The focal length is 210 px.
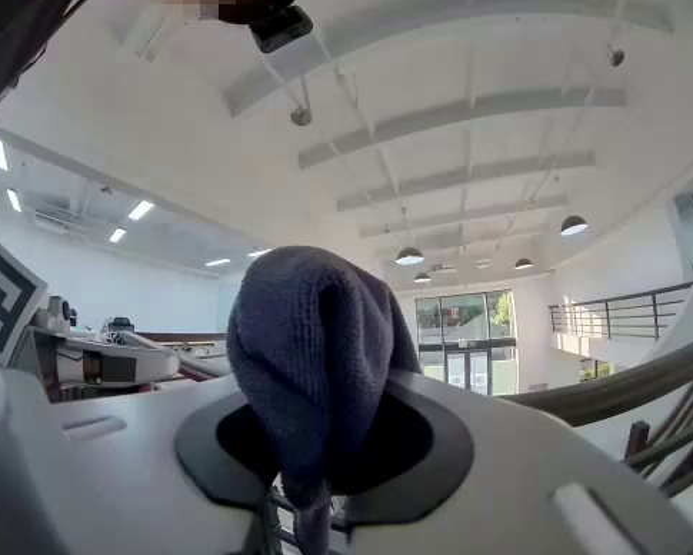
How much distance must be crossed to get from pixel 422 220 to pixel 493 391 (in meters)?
5.044

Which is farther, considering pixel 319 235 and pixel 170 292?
pixel 170 292

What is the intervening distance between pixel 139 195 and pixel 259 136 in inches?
58.27

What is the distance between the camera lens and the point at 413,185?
10.499ft

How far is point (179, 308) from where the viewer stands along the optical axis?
492.1cm

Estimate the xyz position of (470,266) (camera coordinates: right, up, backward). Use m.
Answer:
(3.171, 0.242, -5.134)

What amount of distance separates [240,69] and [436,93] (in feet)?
6.181

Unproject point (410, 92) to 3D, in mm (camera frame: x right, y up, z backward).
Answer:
(669, 1809, -1676)

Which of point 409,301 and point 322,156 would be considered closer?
point 322,156

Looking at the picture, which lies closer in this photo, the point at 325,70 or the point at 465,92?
the point at 325,70

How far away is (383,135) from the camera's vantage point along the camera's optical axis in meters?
2.211

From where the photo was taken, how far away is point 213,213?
1546 millimetres

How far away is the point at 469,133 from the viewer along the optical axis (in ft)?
7.039

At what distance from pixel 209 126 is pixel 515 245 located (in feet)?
21.494

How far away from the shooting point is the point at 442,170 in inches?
115.23

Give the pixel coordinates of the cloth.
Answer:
(312,346)

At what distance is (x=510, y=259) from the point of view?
4.865 m

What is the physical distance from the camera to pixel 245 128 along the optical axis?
1.844 m
